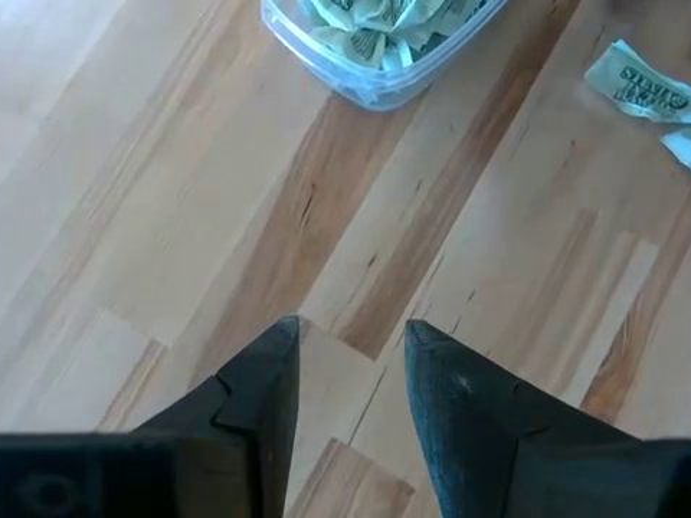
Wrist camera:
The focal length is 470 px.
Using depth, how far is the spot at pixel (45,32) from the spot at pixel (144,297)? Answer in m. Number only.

0.169

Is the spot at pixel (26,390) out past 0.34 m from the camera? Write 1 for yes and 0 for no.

0

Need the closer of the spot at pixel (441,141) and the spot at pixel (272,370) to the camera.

spot at pixel (272,370)

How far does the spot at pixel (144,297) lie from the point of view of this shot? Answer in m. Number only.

0.229

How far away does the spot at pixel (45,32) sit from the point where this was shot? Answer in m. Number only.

0.257

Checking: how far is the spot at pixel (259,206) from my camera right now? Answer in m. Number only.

0.236

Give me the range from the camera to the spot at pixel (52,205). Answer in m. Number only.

0.239

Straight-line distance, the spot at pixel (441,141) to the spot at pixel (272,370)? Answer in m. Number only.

0.190

